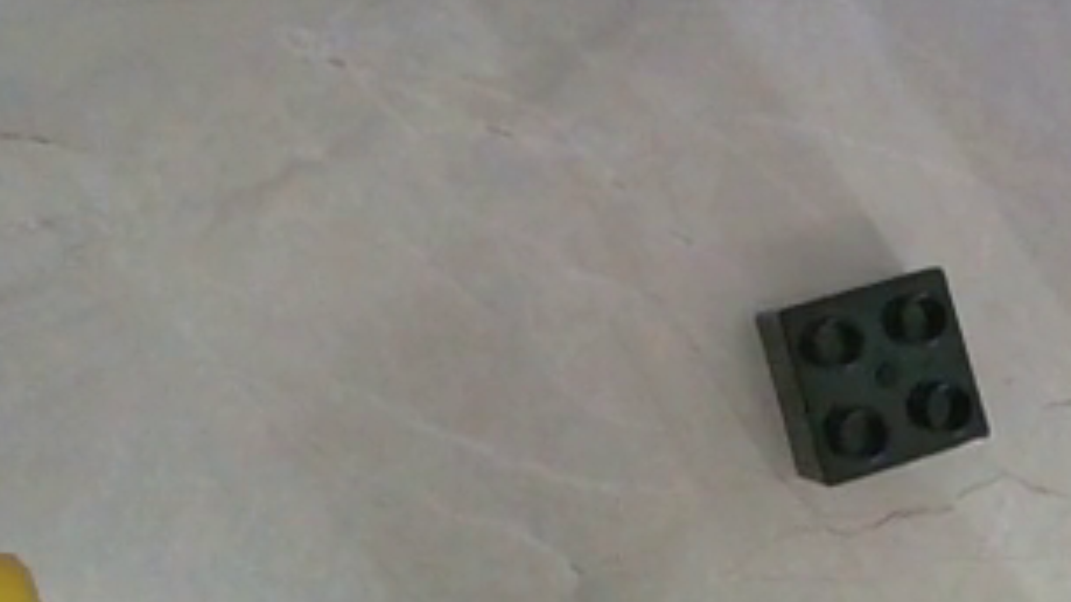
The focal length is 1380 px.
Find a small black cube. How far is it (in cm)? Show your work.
Location: (876, 386)
Edge pixels: (782, 403), (964, 354)
Size in pixels = sqrt((964 - 782)^2 + (403 - 354)^2) = 188 px
Physical size: about 3.4 cm
Distance = focal length * physical size / size in pixels = 1380 * 3.4 / 188 = 25.0 cm
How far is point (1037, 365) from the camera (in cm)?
26.5
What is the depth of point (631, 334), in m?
0.25
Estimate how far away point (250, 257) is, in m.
0.24
